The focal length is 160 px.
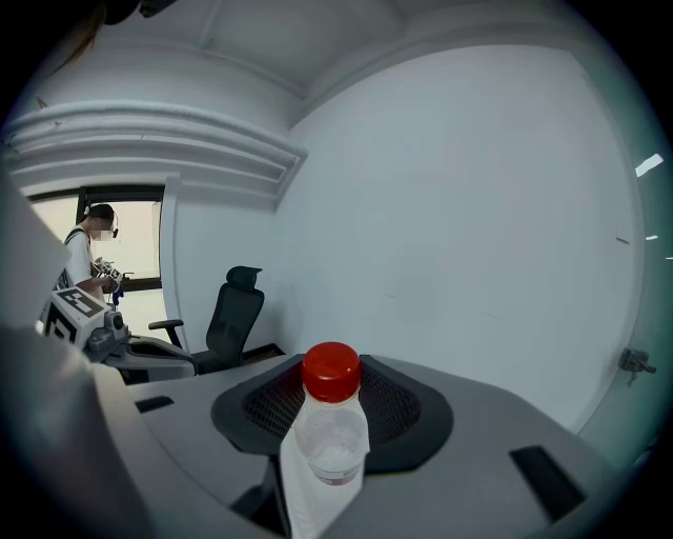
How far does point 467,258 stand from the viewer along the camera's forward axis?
0.52 metres

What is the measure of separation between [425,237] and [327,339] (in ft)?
2.95

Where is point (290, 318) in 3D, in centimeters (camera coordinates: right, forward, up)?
(-41.3, 141.9, -39.1)

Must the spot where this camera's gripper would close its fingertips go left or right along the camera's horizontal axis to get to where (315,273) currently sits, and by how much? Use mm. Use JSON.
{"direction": "left", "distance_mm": 131}

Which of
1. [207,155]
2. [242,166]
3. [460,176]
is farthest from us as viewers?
[242,166]

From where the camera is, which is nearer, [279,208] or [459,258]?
[459,258]

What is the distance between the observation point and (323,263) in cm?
106.5

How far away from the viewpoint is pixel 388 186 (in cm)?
70.8

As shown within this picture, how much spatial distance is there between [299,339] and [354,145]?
1.53 m

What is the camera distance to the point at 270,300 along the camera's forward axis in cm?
164.7

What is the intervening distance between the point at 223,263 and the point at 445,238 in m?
1.60

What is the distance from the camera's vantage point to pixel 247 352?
1551 mm

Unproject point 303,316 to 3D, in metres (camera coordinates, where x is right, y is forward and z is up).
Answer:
(-0.263, 1.273, -0.330)

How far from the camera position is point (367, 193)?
31.13 inches

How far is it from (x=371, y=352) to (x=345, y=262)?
0.54 m

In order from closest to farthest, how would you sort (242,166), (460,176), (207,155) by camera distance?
(460,176) < (207,155) < (242,166)

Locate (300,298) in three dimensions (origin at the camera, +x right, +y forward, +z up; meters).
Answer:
(-0.288, 1.279, -0.183)

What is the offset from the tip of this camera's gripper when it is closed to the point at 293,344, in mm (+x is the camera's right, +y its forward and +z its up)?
(-391, 1327, -603)

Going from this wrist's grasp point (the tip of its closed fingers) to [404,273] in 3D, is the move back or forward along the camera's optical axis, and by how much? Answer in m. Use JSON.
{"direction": "forward", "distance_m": 0.595}

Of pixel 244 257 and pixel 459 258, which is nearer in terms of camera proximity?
pixel 459 258

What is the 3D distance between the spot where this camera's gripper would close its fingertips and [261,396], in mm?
56

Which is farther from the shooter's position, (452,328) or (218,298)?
(218,298)

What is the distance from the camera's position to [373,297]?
82.2cm

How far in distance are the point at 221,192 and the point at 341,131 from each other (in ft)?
3.57

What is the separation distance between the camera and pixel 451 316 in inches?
22.32

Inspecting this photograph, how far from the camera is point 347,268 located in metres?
0.93

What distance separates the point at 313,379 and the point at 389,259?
0.73 meters
